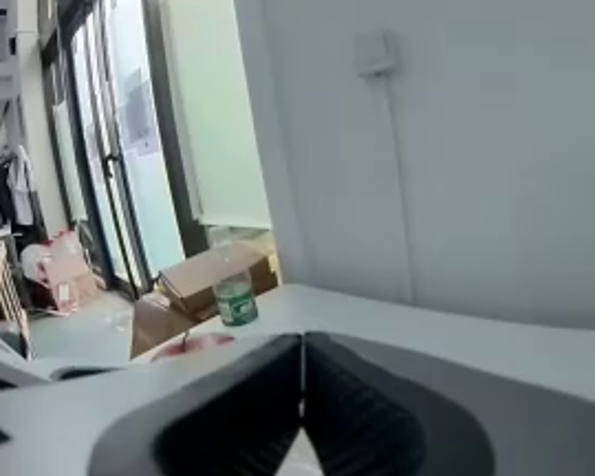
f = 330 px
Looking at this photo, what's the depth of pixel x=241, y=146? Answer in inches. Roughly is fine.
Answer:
54 in
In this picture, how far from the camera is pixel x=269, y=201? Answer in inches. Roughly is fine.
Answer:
35 in
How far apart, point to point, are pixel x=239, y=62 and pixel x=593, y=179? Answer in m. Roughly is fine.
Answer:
1.26 m
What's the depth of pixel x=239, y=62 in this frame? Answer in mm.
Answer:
1228 mm
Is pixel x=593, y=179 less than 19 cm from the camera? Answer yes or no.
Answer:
no
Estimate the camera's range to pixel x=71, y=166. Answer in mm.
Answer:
3011 mm
